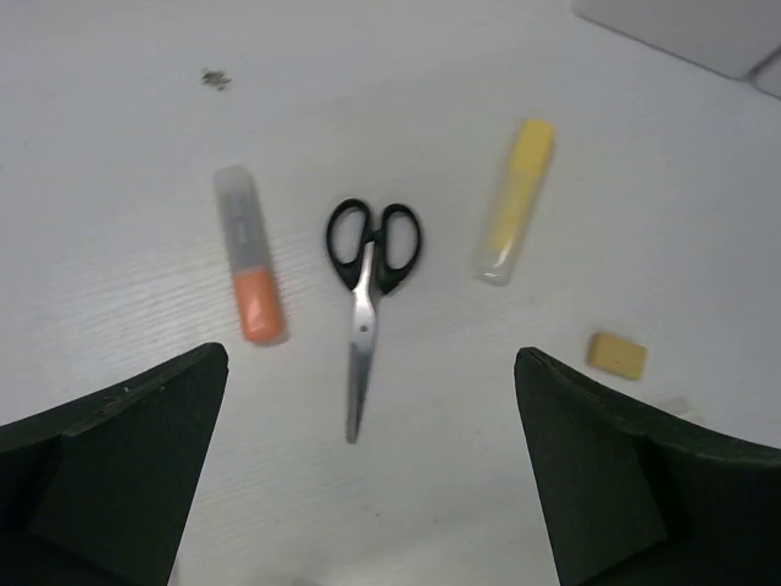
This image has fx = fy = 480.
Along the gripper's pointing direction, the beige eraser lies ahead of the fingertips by 0.086 metres.
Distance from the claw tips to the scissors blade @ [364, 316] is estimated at 0.159 metres.
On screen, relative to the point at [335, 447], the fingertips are higher.
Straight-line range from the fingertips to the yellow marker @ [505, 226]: 0.199 metres.
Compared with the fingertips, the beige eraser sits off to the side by 0.152 metres right.
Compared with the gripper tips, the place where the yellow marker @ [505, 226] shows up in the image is higher.
